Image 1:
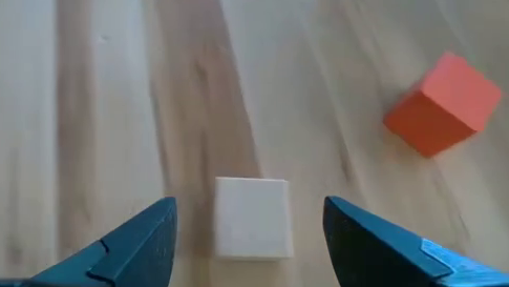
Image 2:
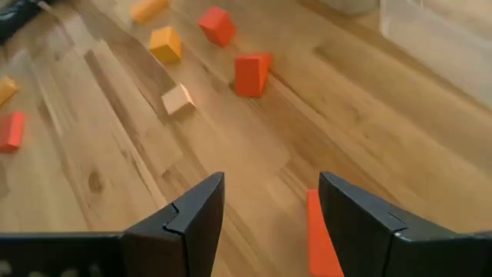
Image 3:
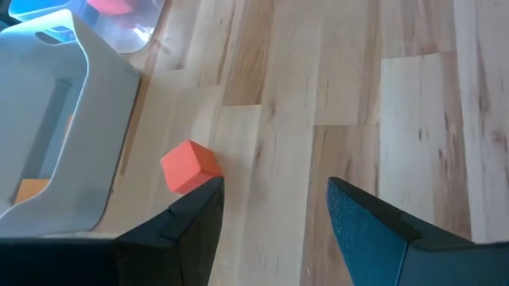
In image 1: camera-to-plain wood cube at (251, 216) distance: 133 millimetres.
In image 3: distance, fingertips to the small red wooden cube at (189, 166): 94 millimetres.
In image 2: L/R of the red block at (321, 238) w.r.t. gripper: Right.
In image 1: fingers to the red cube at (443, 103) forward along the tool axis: 46 millimetres.
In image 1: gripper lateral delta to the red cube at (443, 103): Right: 83 millimetres.
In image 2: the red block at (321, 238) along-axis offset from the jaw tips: 63 millimetres.
